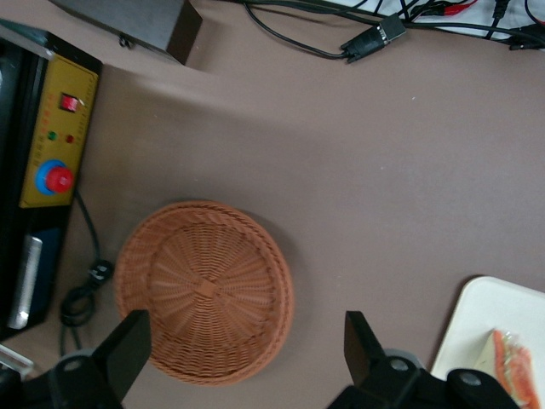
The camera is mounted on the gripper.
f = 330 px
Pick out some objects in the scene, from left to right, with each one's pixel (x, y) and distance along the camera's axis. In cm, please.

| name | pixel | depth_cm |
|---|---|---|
| black yellow control box | [48, 85] | 46.4 |
| black power plug | [100, 272] | 56.5 |
| dark grey box | [170, 27] | 47.1 |
| round wicker basket | [215, 288] | 54.5 |
| black cable connector | [374, 39] | 48.0 |
| white tray | [484, 304] | 49.4 |
| wrapped sandwich | [502, 357] | 45.7 |

